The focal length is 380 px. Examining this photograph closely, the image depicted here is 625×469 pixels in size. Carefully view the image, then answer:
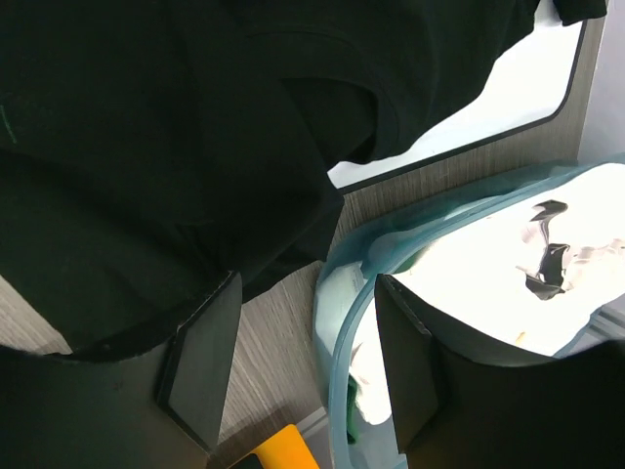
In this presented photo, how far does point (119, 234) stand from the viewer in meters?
0.184

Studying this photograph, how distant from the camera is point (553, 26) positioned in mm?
303

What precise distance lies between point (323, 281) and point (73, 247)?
0.156 metres

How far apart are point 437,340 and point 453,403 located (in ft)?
0.053

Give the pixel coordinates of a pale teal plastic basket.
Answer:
(420, 223)

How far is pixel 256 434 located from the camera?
33.0cm

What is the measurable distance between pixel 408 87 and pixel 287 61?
0.082 metres

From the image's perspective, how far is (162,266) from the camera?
198 millimetres

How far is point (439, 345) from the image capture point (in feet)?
0.254

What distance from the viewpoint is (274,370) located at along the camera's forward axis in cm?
30.9

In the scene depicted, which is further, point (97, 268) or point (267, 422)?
point (267, 422)

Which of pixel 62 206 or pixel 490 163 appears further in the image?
pixel 490 163

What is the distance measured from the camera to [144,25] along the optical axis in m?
0.158

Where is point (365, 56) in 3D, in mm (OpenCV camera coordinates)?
(28, -98, 209)

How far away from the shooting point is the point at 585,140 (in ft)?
1.332

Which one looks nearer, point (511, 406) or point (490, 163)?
point (511, 406)

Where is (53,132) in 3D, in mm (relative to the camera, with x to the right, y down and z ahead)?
(-111, -43, 162)

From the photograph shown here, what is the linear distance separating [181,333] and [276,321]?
0.683 feet
